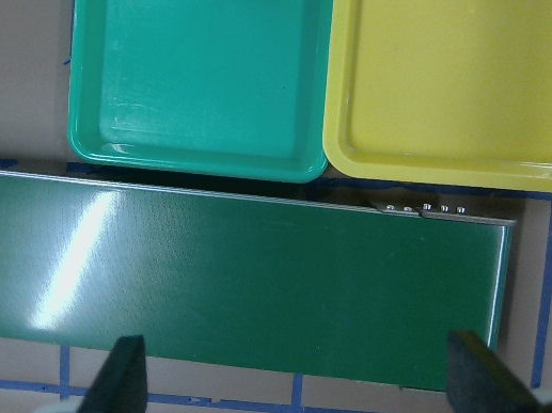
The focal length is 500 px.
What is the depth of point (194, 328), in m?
0.436
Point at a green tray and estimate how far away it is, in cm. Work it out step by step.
Pixel: (203, 13)
Edges: (74, 33), (328, 46)
Size in pixels = √((328 − 74)² + (46 − 33)²) = 254 px
Actual size ≈ 24.1 cm
Depth = focal length × actual size ÷ size in pixels = 500 × 24.1 ÷ 254 = 47.4 cm
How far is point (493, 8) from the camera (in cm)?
46.6
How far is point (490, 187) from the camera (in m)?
0.452
